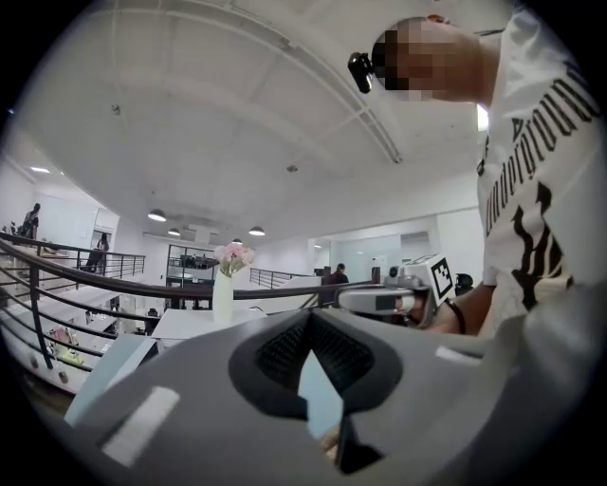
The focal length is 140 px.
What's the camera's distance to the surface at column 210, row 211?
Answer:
5.52 m
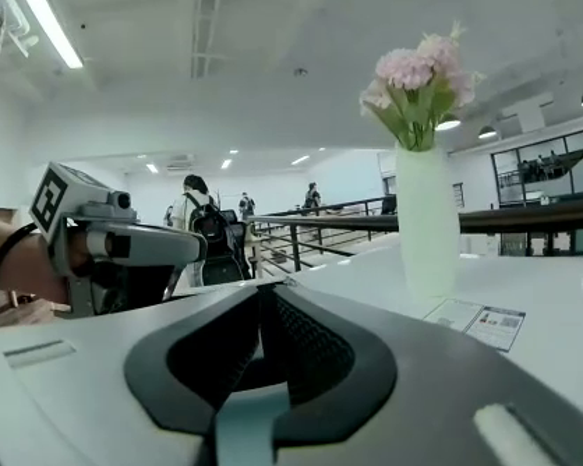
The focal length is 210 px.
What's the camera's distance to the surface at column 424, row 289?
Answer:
0.26 m
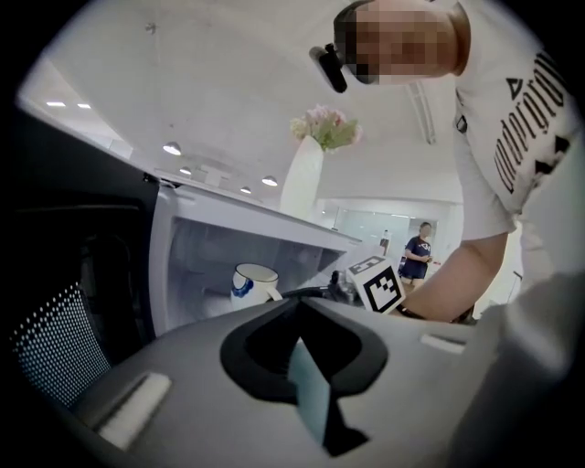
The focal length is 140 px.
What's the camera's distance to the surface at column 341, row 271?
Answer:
0.23 m
